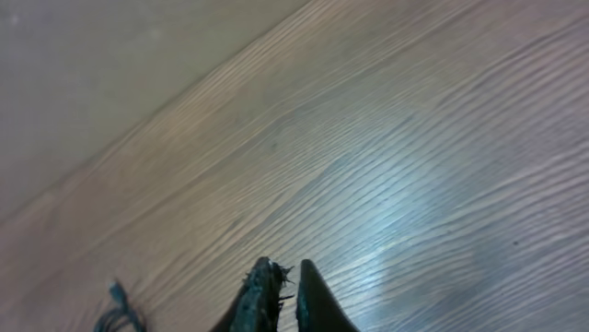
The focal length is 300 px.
For the log: distance between the surface at [288, 88] and the surface at [142, 178]?

28.8 cm.

Please tell me the depth of the surface at [103, 218] as seen from the camera.

50.8 cm.

Checking: how far is the surface at [17, 292] from my camera right now?

53.4 cm.

